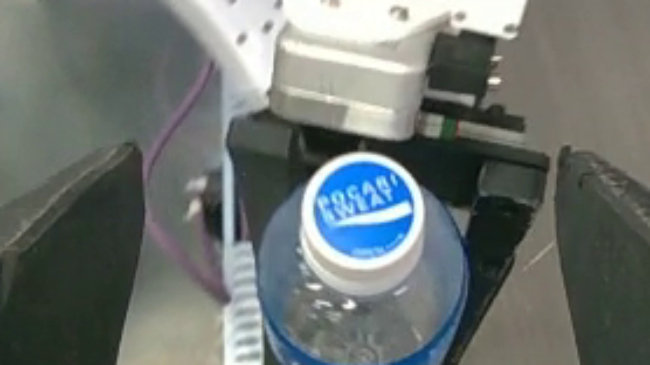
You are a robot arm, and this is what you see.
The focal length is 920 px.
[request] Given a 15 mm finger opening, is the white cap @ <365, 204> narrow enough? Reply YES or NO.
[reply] NO
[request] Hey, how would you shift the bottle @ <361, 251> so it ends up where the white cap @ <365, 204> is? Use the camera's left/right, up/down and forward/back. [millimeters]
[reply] right 1 mm / up 10 mm / forward 4 mm
